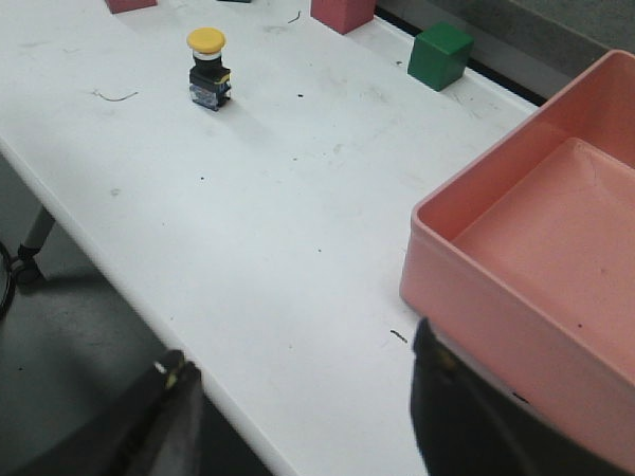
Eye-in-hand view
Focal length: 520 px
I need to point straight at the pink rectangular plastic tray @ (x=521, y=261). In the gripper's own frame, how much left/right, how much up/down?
19.4 cm to the right and 10.6 cm down
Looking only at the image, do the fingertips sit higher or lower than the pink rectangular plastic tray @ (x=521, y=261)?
lower
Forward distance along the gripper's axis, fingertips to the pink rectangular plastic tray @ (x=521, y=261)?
32.6 cm
